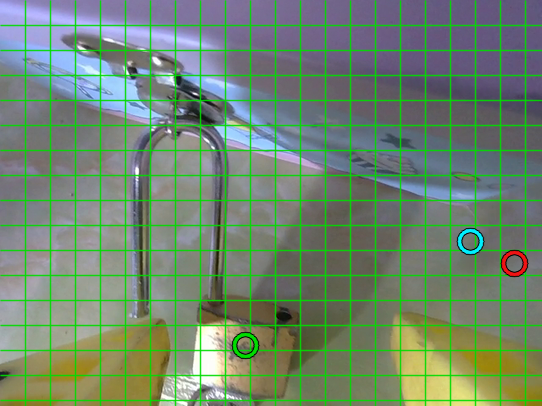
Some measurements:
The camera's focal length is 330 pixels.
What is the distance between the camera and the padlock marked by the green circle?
roughly 94 millimetres
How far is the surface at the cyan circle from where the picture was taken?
roughly 102 millimetres
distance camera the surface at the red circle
roughly 98 millimetres
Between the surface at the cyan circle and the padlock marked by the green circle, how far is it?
roughly 75 millimetres
